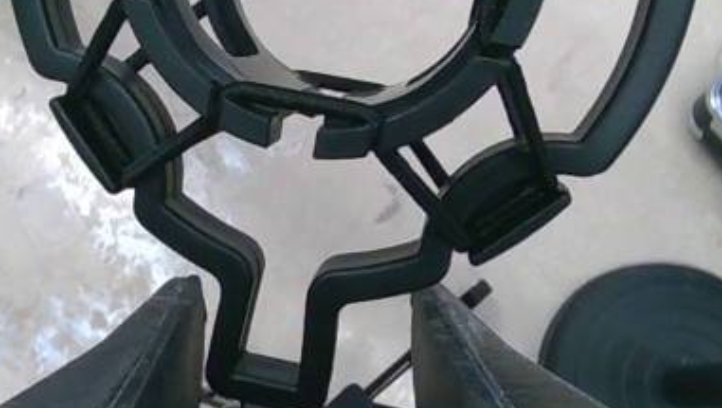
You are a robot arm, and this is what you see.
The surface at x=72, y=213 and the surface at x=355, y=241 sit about 5.2 inches from each other.
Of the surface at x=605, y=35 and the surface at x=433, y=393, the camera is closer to the surface at x=433, y=393.
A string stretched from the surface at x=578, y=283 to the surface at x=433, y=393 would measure 10.7 inches.
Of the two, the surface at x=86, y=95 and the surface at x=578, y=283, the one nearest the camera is the surface at x=86, y=95.
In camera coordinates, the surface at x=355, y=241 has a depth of 14.9 inches.
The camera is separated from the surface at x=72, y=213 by 14.9 inches.
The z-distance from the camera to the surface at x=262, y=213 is 15.0 inches.
